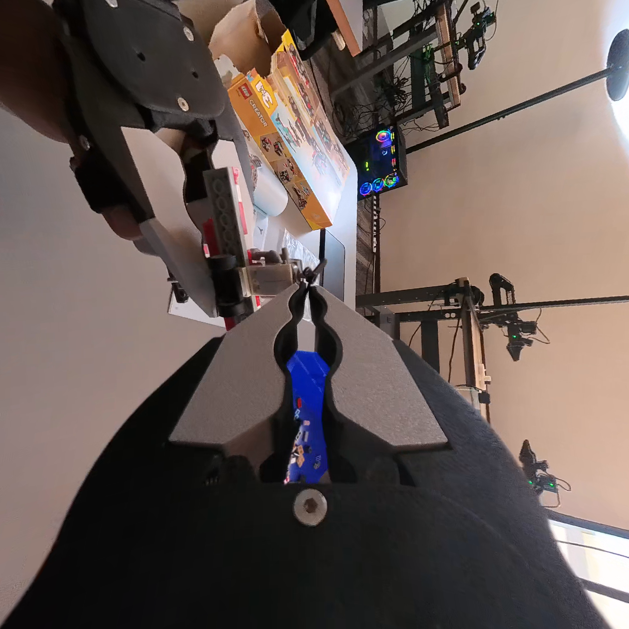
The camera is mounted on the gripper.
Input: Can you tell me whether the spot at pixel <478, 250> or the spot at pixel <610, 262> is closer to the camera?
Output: The spot at pixel <610, 262>
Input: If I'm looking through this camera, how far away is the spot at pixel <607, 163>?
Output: Approximately 2.16m
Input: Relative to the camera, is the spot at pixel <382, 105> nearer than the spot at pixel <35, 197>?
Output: No
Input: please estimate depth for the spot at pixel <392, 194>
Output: Approximately 3.08m
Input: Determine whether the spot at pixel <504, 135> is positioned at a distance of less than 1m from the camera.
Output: No
